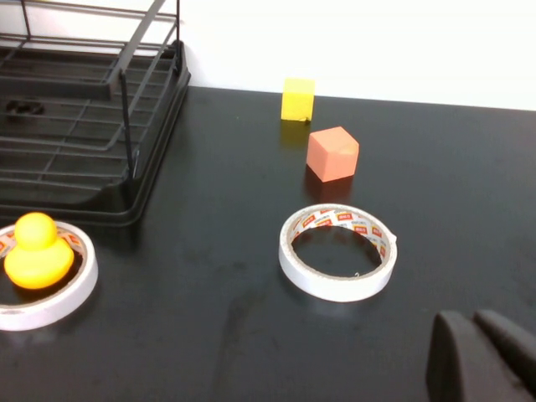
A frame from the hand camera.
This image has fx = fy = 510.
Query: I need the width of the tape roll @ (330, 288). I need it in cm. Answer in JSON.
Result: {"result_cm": 9.0}
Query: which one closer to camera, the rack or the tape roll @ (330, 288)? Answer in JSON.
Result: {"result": "tape roll"}
